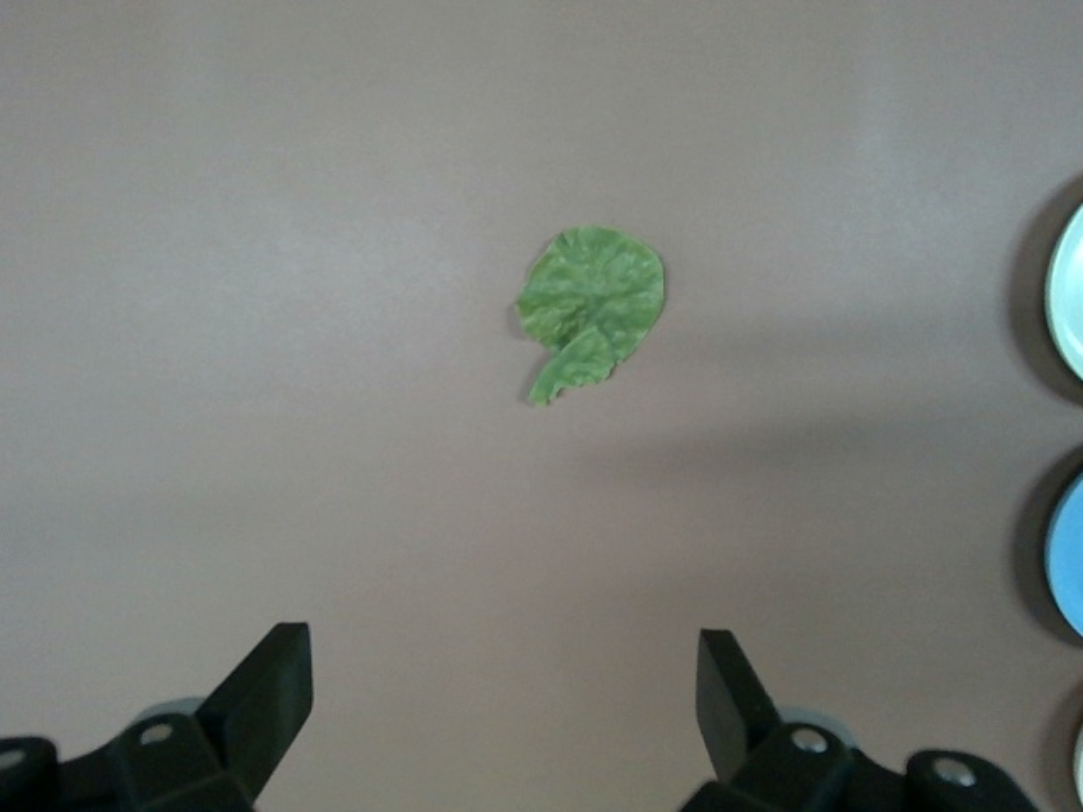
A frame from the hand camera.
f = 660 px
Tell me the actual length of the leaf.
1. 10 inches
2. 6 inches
2
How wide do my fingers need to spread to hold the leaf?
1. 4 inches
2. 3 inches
1
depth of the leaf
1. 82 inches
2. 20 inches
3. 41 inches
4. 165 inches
2
